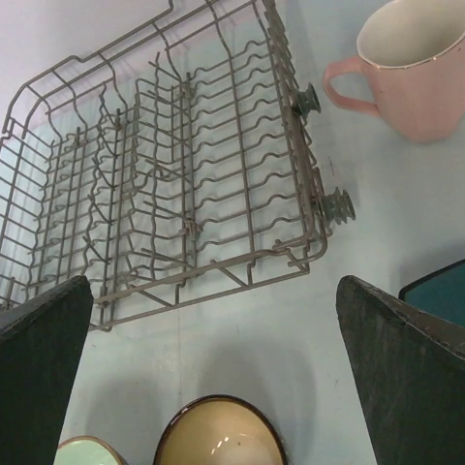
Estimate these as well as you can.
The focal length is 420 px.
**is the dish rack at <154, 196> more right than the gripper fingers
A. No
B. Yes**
A

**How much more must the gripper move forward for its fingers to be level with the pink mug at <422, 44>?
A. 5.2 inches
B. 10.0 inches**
B

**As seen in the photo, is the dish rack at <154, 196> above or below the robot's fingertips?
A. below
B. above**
B

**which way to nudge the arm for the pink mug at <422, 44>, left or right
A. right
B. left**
A

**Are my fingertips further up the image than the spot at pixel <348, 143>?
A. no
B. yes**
A

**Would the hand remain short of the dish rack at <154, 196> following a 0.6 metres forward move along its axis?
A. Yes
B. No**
B

